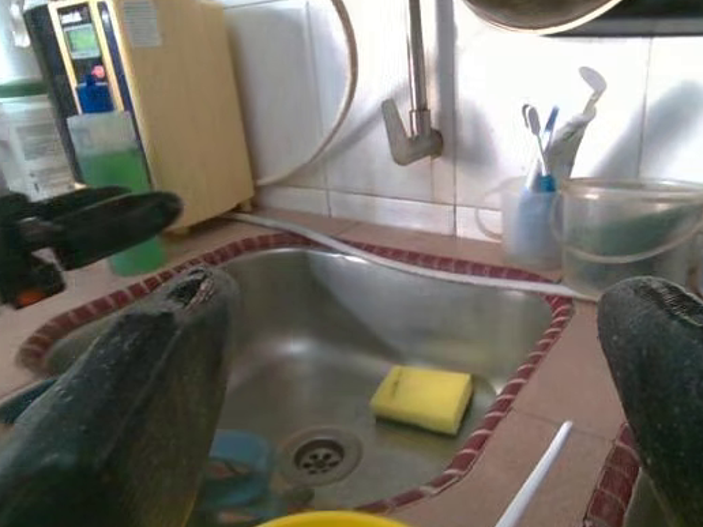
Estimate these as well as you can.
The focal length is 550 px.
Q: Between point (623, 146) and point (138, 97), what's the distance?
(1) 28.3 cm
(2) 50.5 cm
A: 2
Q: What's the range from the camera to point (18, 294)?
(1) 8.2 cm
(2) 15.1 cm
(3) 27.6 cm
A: 3
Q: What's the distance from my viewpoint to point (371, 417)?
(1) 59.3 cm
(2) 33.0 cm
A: 1
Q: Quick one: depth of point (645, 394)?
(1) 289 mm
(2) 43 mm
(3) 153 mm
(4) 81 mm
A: 4
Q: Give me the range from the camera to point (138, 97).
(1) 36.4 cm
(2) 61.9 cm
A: 2
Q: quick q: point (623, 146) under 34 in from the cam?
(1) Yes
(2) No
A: 1
